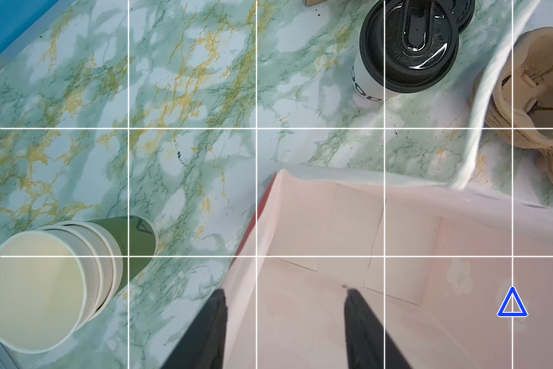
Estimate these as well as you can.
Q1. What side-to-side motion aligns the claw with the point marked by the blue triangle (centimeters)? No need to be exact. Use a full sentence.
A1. Laterally, the point marked by the blue triangle lies away from the gripper tips by 19 cm right.

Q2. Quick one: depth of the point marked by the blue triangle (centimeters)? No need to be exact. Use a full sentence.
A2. The point marked by the blue triangle has a depth from the camera of 22 cm.

